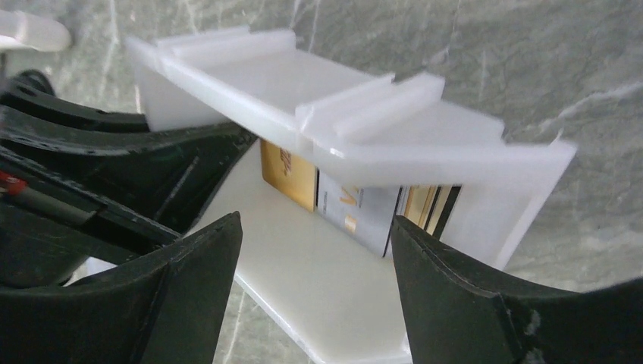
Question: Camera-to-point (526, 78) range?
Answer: Approx. 18.3 cm.

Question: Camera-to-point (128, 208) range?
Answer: Approx. 16.6 cm.

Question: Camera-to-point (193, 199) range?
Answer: Approx. 20.0 cm.

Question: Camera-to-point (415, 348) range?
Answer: Approx. 10.9 cm.

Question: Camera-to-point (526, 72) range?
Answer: Approx. 18.3 cm.

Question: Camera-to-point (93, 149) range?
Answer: Approx. 14.6 cm.

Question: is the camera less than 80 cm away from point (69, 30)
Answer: Yep.

